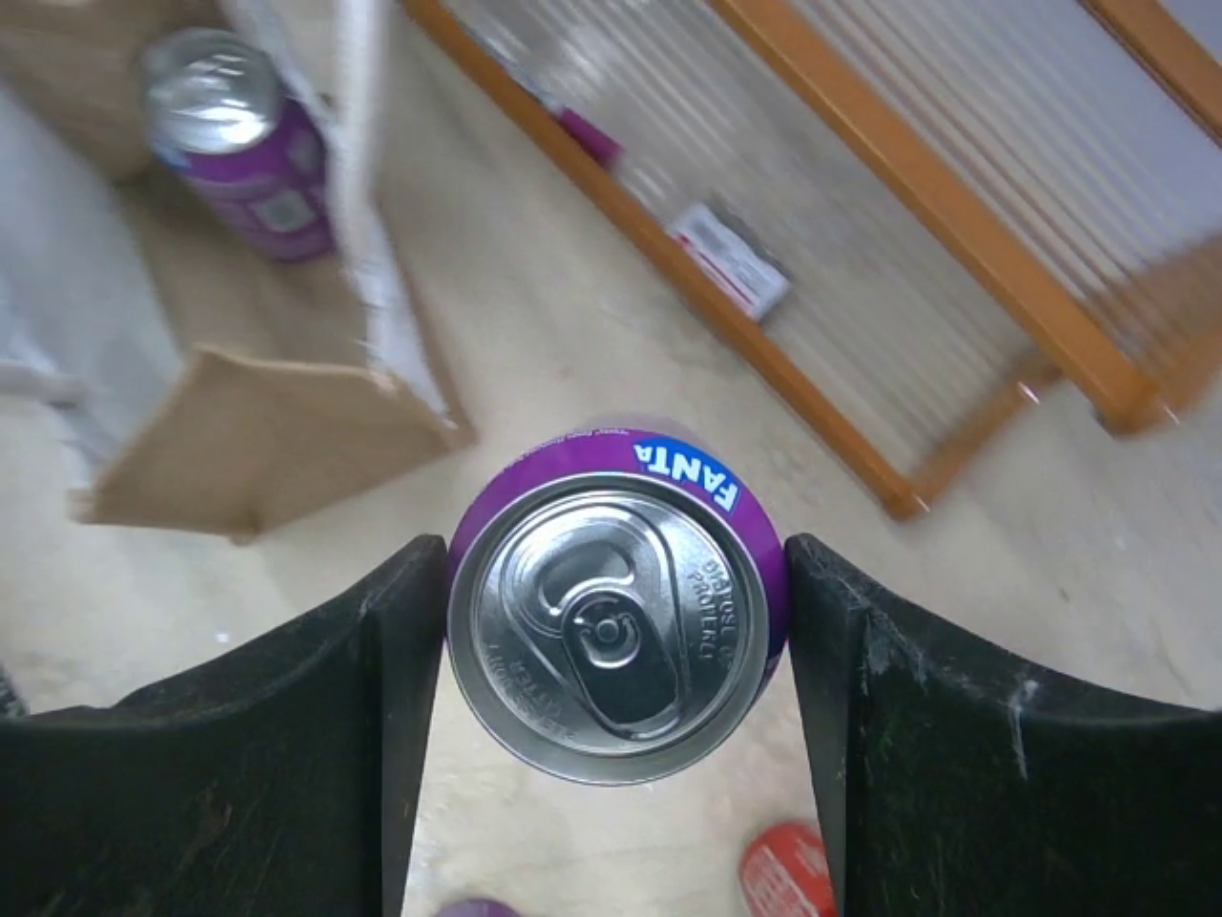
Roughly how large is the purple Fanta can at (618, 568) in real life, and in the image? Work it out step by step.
Real span: about 6.1 cm
Edges: (618, 428), (618, 784)
Span in the image = 784 - 428 = 356 px
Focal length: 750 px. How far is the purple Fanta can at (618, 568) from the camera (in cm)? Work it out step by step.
Depth = focal length * real span / span in the image = 750 * 6.1 / 356 = 12.9 cm
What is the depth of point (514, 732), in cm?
12.8
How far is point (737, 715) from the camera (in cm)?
12.7
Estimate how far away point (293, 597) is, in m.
0.40
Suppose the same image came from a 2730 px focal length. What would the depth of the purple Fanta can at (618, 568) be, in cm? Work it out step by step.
Depth = focal length * real span / span in the image = 2730 * 6.1 / 356 = 46.8 cm
